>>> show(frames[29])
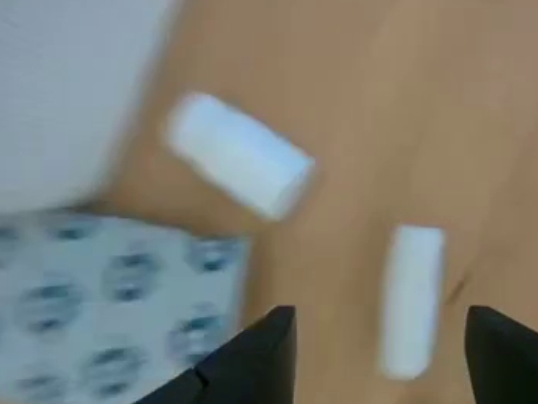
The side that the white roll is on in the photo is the right.
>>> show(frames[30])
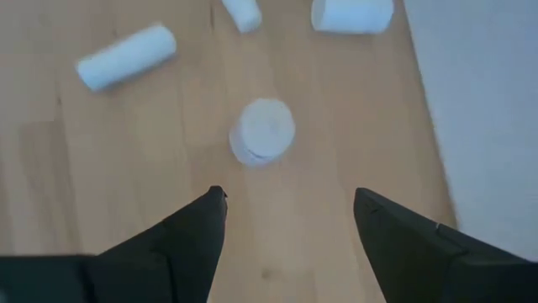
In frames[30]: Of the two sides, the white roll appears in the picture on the left.
